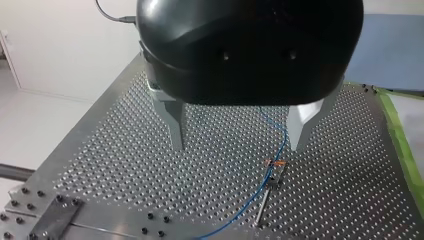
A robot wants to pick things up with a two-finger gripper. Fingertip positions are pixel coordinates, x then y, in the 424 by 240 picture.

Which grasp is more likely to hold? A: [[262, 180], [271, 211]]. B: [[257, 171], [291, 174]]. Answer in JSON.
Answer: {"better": "B", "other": "misses"}

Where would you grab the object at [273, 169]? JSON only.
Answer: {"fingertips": [[257, 172], [292, 177]]}

